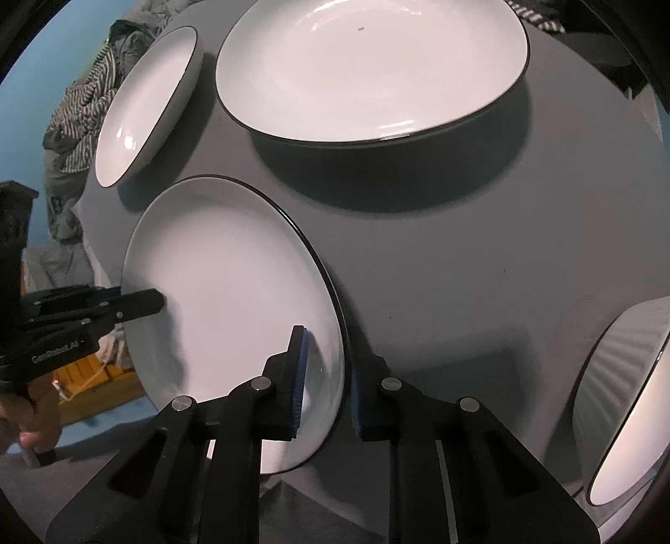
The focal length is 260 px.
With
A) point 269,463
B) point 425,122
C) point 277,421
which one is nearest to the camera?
point 277,421

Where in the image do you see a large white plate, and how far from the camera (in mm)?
[373,66], 102 mm

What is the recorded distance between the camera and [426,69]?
0.299 feet

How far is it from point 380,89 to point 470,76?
0.045 m

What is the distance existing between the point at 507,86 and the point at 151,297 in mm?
223

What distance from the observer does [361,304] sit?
12.8 centimetres

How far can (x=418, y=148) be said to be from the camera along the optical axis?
0.372 feet

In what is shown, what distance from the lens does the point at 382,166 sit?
120 mm

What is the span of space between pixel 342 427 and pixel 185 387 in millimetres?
109

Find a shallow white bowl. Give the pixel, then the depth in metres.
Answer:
[146, 105], 0.195 metres

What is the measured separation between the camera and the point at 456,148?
0.107 meters

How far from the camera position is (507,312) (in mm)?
102

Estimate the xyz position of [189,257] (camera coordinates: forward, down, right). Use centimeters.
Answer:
(13.8, -0.8, -7.9)

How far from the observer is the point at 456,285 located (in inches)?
4.38

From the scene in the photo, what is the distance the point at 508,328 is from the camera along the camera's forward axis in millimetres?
102

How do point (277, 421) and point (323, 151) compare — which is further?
point (323, 151)

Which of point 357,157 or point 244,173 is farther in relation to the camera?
point 244,173

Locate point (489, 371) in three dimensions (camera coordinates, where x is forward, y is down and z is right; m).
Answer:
(0.106, 0.052, 0.085)

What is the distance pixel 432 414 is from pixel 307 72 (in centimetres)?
16.7
